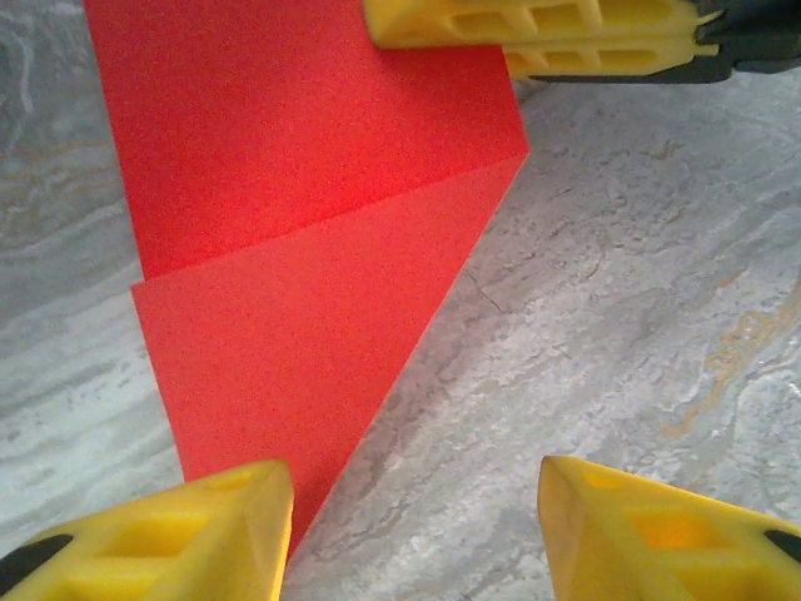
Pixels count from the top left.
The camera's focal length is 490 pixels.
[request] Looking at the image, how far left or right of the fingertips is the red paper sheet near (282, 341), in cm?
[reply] Around 3.4 centimeters left.
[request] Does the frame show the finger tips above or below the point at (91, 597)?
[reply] In the frame, the finger tips are above the point at (91, 597).
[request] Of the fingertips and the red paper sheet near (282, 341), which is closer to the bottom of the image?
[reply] The fingertips are closer to the bottom edge than the red paper sheet near (282, 341).
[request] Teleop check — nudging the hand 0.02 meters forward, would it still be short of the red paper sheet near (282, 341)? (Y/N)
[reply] Y
